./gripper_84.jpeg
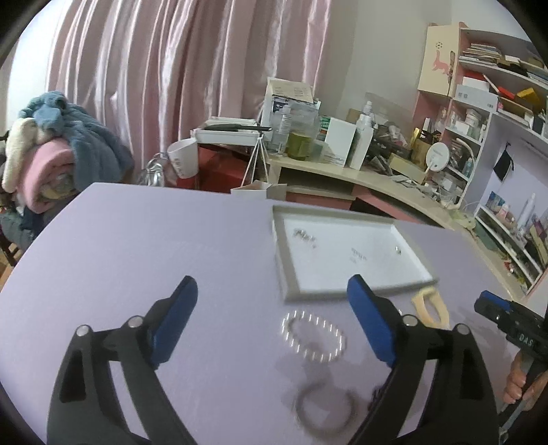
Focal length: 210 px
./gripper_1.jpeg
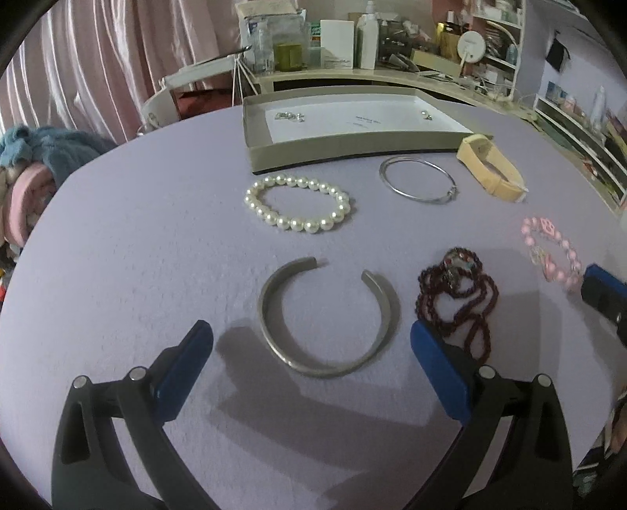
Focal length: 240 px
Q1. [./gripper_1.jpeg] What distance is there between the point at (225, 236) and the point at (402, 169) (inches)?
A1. 6.5 inches or so.

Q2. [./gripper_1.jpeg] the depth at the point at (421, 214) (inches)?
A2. Roughly 6.6 inches.

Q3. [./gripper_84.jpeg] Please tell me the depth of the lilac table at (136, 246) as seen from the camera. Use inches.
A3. Depth: 10.7 inches.

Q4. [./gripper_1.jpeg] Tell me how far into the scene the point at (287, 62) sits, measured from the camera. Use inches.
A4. The point at (287, 62) sits about 21.6 inches away.

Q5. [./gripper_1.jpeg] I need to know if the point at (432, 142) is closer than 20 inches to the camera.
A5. Yes

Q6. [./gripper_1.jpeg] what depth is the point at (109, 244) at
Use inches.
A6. About 6.5 inches from the camera.

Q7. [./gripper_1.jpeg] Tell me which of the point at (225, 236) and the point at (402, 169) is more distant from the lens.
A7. The point at (402, 169) is deeper.

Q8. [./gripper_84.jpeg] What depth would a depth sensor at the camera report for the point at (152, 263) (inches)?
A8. I'd estimate 10.1 inches.

